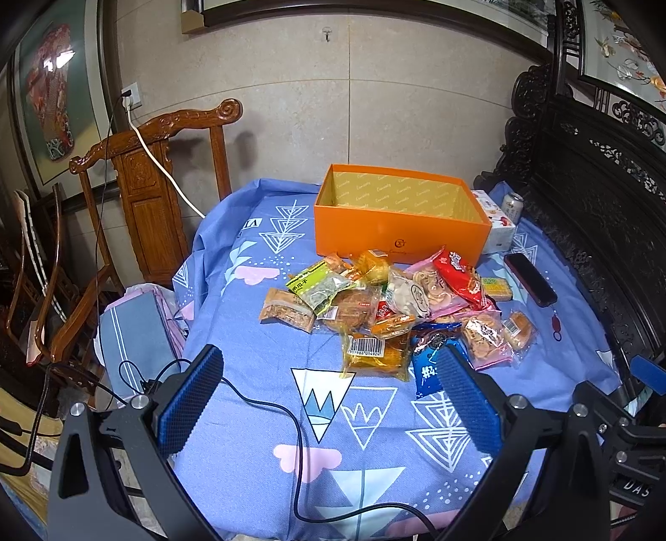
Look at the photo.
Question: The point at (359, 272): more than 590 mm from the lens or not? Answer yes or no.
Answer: no

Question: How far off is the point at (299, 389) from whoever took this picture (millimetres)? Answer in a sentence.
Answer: I'd estimate 325 mm.

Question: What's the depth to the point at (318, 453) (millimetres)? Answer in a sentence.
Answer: The depth is 259 mm.

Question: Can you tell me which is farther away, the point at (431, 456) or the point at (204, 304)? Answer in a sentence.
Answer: That's the point at (204, 304).

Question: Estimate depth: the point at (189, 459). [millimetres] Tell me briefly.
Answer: Somewhere near 234 mm.

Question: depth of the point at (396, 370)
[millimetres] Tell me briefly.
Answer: Roughly 321 mm from the viewpoint.

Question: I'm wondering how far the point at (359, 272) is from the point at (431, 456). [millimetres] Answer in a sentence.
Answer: That's roughly 317 mm.

